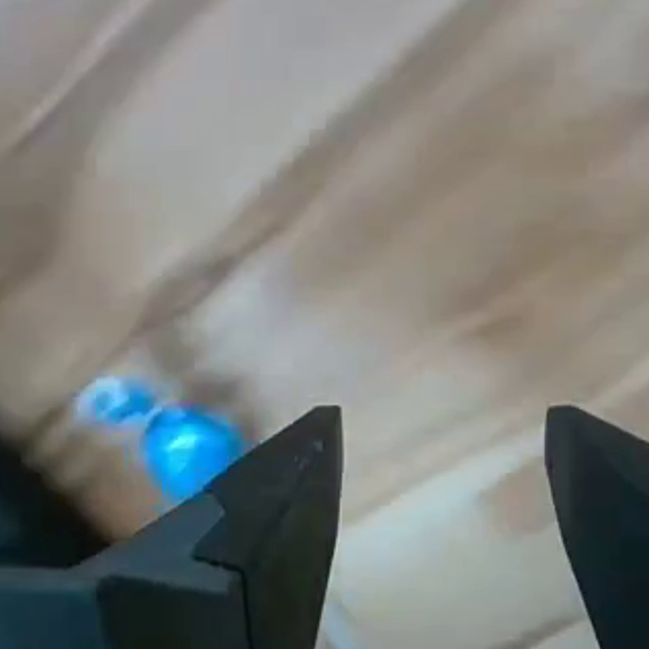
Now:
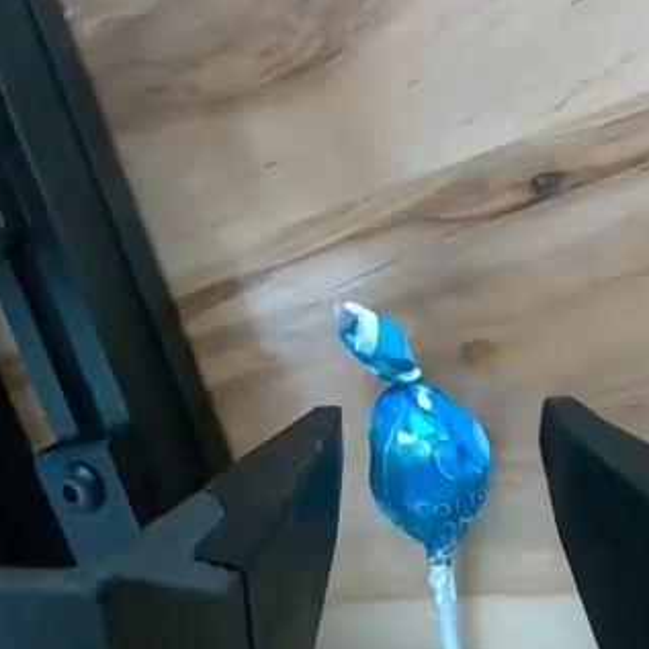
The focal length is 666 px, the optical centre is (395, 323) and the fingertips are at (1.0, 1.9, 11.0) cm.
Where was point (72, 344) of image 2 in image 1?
out of view
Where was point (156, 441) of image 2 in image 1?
[40, 540]
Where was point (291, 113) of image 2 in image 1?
[41, 286]
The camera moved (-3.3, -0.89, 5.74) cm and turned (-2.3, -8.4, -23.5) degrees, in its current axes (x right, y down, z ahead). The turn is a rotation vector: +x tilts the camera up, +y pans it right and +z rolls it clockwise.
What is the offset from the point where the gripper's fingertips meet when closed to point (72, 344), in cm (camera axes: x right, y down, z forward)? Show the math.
In image 1: out of view, so can't triangulate
Depth by eye: about 11.5 cm
Right of the camera = (x - centre x) * depth / focal length = (72 - 395) * 11.5 / 666 = -5.6 cm
Down from the camera = (y - centre y) * depth / focal length = (344 - 323) * 11.5 / 666 = 0.4 cm
From the fingertips = (right, down, depth) - fingertips = (-5.6, 0.4, 11.5) - (1.0, 1.9, 11.0) = (-6.6, -1.5, 0.5) cm
Between the fingers? no
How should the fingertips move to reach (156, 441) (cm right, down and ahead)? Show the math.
In image 1: (40, 540)
Lens distortion: small
With the camera's turn undone = (40, 540) rotated by (2.3, 8.4, 23.5) degrees = (111, 370)
Disparity in y = 370 - 441 = -71 px
Pixels from centre = 370 - 323 = 47 px
Depth = (focal length * move down - pixels from centre * move ahead) / disparity = (666 * (-0.89) - 47 * 5.74) / (-71) = (-592.74 - 269.78) / (-71) = -862.52 / (-71) = 12.1 cm
Right of the camera = (x - centre x) * depth / focal length = (156 - 395) * 12.1 / 666 = -4.3 cm
Down from the camera = (y - centre y) * depth / focal length = (441 - 323) * 12.1 / 666 = 2.1 cm
From the fingertips = (right, down, depth) - fingertips = (-4.3, 2.1, 12.1) - (1.0, 1.9, 11.0) = (-5.3, 0.2, 1.1) cm
Between the fingers? no
